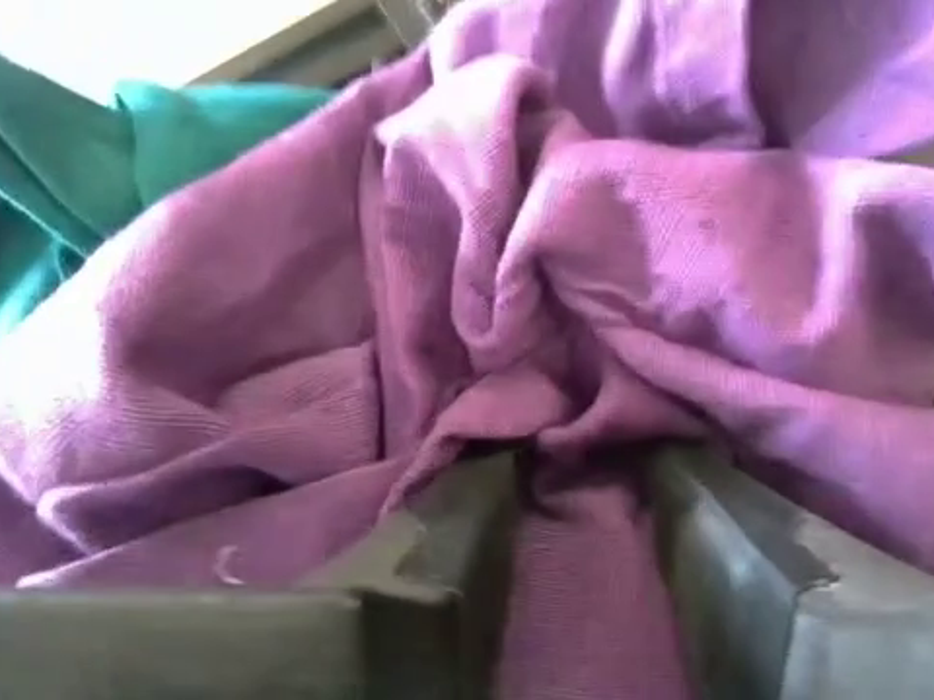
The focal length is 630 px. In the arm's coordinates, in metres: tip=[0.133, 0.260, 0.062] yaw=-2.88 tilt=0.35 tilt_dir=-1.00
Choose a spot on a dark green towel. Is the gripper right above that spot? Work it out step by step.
Dark green towel: at (22, 177)
Where the gripper would land: (590, 467)
Gap right in the image ~ -0.105 m
Gap up in the image ~ 0.053 m
Image right, in the arm's axes = (cos(yaw), sin(yaw)) = (cos(-2.88), sin(-2.88)) = (-0.966, -0.259)
Image up, in the arm's axes = (-sin(yaw), cos(yaw)) = (0.259, -0.966)
Move = gap right * image right + gap up * image up = -0.105 * (-0.966, -0.259) + 0.053 * (0.259, -0.966) = (0.115, -0.024) m
Target = tip + move = (0.133, 0.260) + (0.115, -0.024) = (0.248, 0.236) m
Length of the move = sqrt(0.115**2 + (-0.024)**2) = 0.117 m
Lined up (within 0.02 m)? 0.117 >= 0.02, so no
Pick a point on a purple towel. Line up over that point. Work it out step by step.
Purple towel: at (683, 255)
Where the gripper would land: (590, 467)
Gap right in the image ~ 0.013 m
Gap up in the image ~ 0.033 m
Image right, in the arm's axes = (cos(yaw), sin(yaw)) = (cos(-2.88), sin(-2.88)) = (-0.966, -0.259)
Image up, in the arm's axes = (-sin(yaw), cos(yaw)) = (0.259, -0.966)
Move = gap right * image right + gap up * image up = 0.013 * (-0.966, -0.259) + 0.033 * (0.259, -0.966) = (-0.004, -0.035) m
Target = tip + move = (0.133, 0.260) + (-0.004, -0.035) = (0.129, 0.225) m
Length of the move = sqrt((-0.004)**2 + (-0.035)**2) = 0.035 m
Lined up before the move (within 0.02 m)? 0.035 >= 0.02, so no
